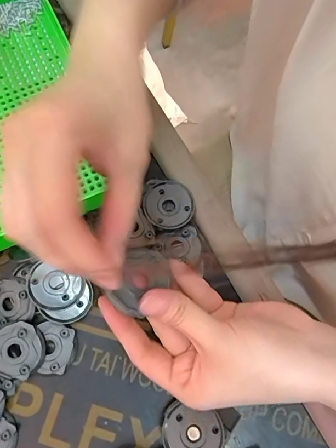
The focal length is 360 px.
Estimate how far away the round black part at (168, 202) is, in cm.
30.4
